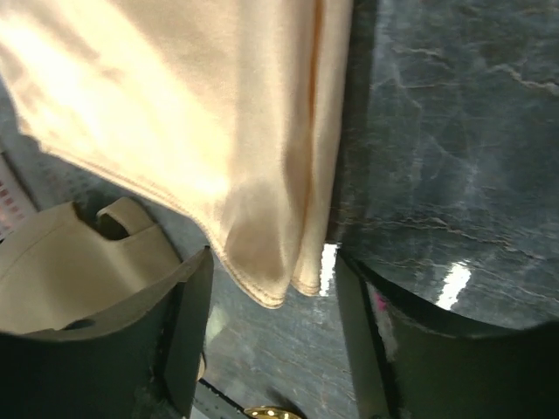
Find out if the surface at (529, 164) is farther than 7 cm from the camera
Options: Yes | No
Yes
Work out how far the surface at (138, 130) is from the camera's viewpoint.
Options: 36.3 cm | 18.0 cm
18.0 cm
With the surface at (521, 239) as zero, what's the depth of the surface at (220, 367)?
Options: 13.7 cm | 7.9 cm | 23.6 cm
23.6 cm
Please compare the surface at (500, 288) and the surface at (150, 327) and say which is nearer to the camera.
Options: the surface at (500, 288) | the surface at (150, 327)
the surface at (150, 327)
